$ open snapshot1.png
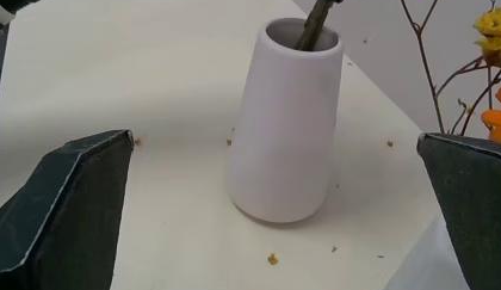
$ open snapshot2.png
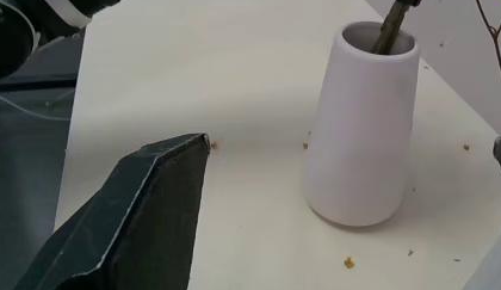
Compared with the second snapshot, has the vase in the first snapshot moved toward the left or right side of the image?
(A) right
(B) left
B
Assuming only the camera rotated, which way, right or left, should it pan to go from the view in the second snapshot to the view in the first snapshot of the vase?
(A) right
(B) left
A
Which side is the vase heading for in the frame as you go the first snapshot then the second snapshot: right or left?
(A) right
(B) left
A
